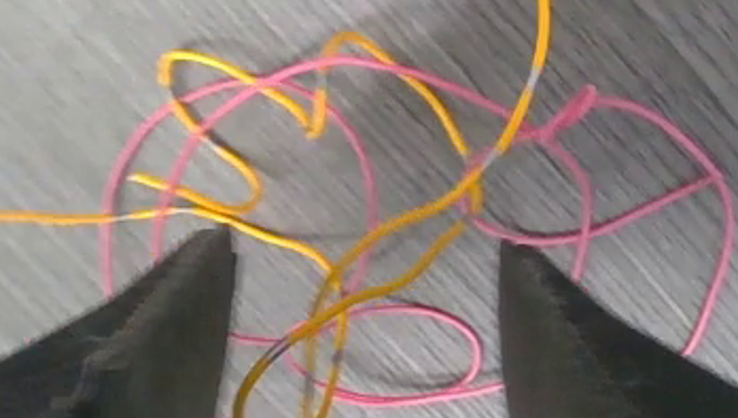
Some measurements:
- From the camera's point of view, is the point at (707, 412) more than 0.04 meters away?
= yes
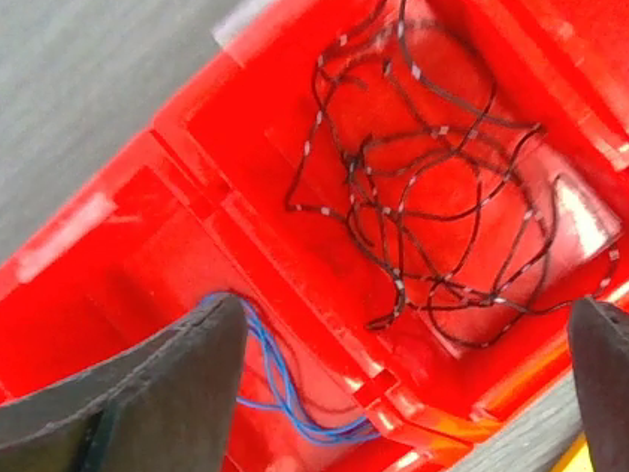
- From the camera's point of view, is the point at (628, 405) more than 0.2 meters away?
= no
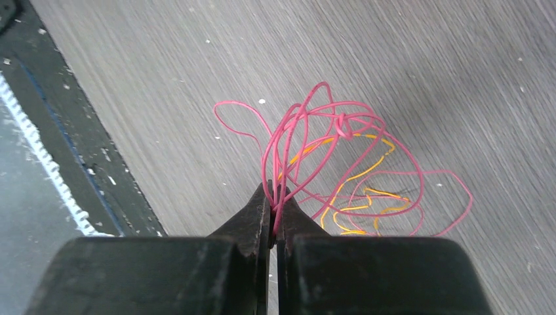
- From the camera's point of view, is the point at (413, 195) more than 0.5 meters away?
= no
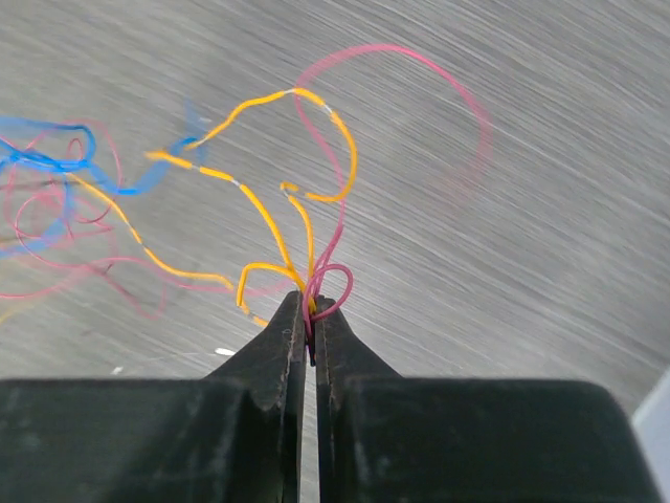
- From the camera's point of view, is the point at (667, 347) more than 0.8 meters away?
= no
